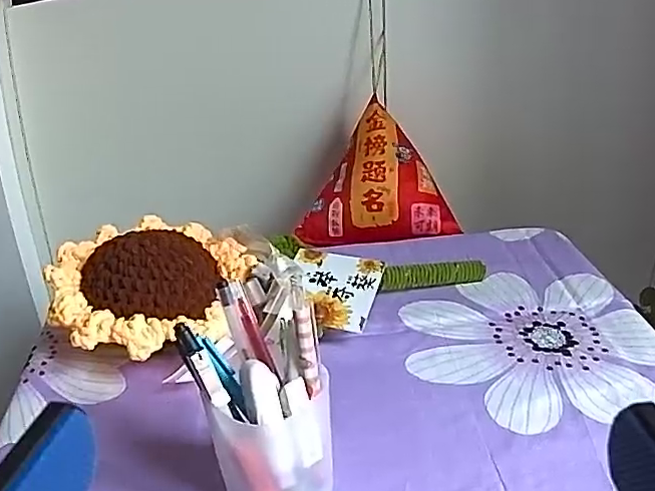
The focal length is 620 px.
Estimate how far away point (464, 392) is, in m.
0.476
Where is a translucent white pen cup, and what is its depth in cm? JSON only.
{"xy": [279, 458], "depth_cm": 33.2}
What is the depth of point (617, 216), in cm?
100.5
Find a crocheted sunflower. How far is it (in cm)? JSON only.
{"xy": [146, 286], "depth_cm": 50.2}
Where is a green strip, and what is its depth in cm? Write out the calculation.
Location: (432, 274)
Edges: (381, 280), (487, 269)
Span in pixels = √((487 − 381)² + (280 − 269)²) = 107 px
True span ≈ 11.1 cm
Distance = focal length × true span / span in pixels = 620 × 11.1 / 107 = 64.3 cm
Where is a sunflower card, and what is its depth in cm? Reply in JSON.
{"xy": [342, 296], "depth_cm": 55.8}
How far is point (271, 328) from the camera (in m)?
0.502
